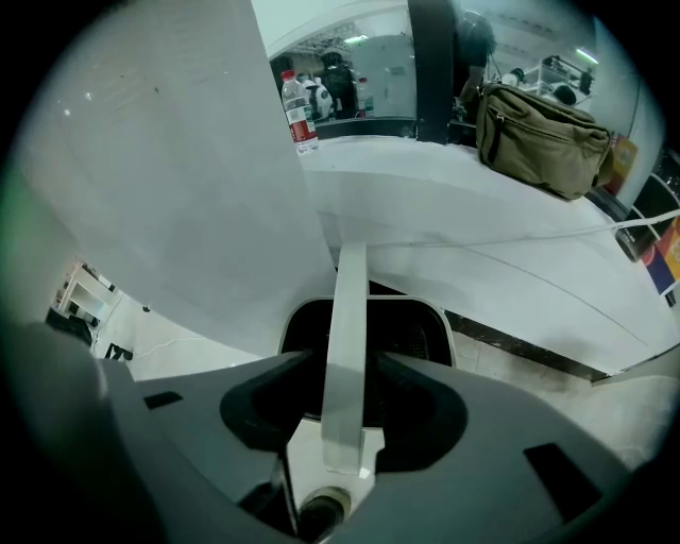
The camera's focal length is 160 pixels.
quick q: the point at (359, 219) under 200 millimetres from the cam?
no

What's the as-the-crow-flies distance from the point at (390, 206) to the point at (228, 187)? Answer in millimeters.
231 millimetres

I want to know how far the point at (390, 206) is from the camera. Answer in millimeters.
246 millimetres

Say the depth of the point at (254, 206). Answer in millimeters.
184 millimetres

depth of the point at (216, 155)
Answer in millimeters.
121 millimetres

